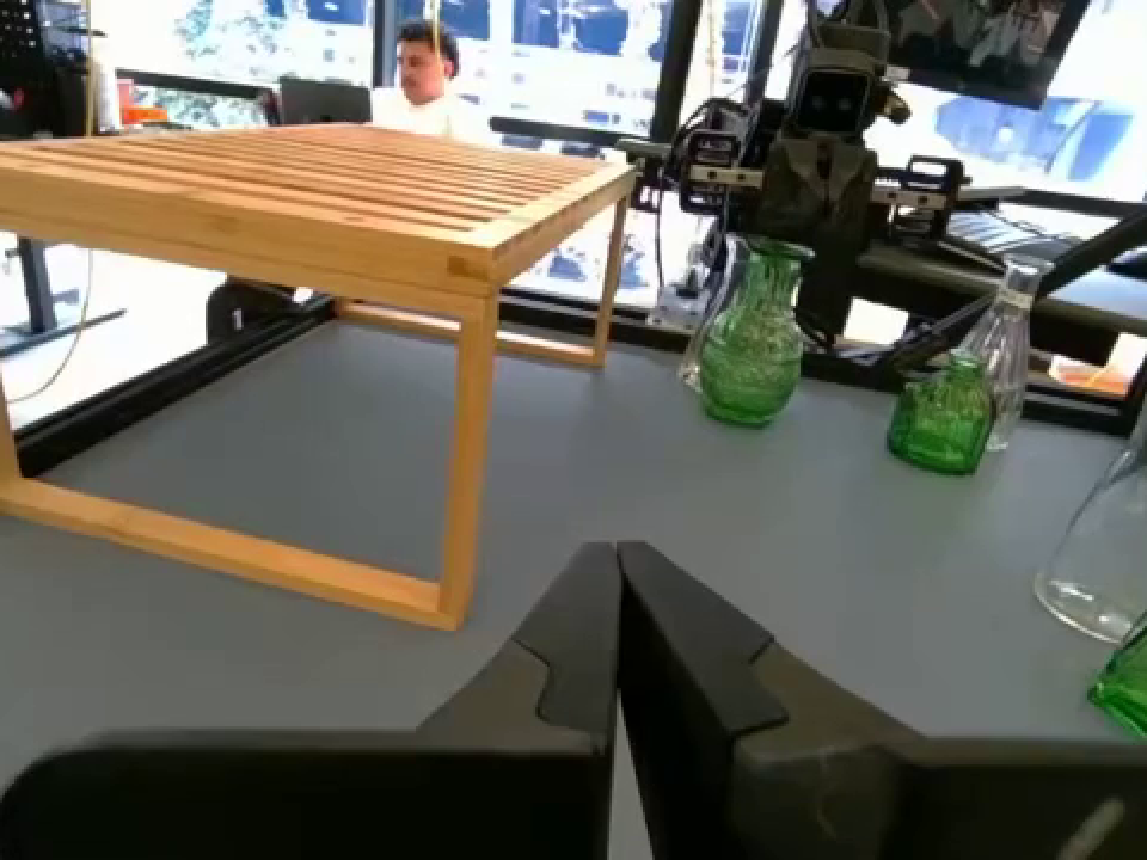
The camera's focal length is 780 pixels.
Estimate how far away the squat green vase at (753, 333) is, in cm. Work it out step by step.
Actual span ≈ 13.7 cm
Endpoints: (743, 425), (764, 237)
Apparent span = √((764 - 743)² + (425 - 237)²) = 189 px
Distance from the camera = focal length × actual span / apparent span = 780 × 13.7 / 189 = 56.5 cm
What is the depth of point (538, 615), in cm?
8.1
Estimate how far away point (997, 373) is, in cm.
59.1
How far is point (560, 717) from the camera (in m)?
0.060
